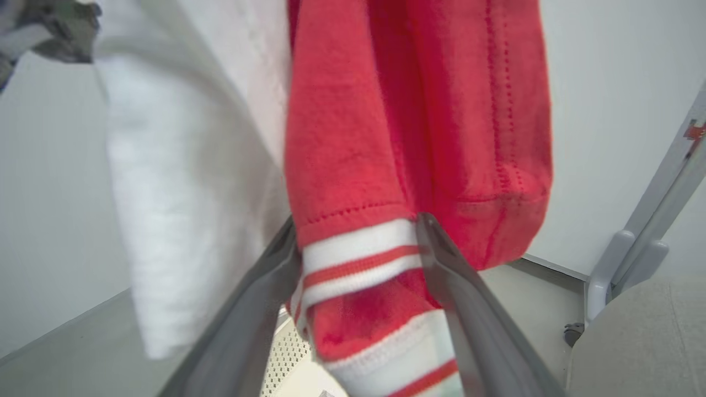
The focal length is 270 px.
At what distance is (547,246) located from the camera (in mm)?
729

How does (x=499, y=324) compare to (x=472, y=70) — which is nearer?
(x=499, y=324)

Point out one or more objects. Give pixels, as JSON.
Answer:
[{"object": "striped hem", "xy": [358, 253]}]

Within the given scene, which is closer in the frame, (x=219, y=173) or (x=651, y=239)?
(x=219, y=173)

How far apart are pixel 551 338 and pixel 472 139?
2.545ft

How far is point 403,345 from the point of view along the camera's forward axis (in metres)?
0.089

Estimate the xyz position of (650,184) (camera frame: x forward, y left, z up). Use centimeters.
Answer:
(55.2, -64.2, 3.2)

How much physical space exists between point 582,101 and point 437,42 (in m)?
0.678

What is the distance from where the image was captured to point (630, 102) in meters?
0.523

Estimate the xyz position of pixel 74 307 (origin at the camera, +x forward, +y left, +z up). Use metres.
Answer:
(0.610, 0.662, -0.258)

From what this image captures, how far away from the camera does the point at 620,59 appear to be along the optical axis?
0.506m

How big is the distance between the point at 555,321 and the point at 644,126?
0.490 m

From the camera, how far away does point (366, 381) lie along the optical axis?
3.47 inches

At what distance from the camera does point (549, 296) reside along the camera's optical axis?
2.444 ft

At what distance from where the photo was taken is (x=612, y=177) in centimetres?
58.8

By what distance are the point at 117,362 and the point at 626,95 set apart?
1209 millimetres

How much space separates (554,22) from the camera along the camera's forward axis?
0.544 meters

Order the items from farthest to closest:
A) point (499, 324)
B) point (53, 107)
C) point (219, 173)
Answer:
point (53, 107), point (219, 173), point (499, 324)
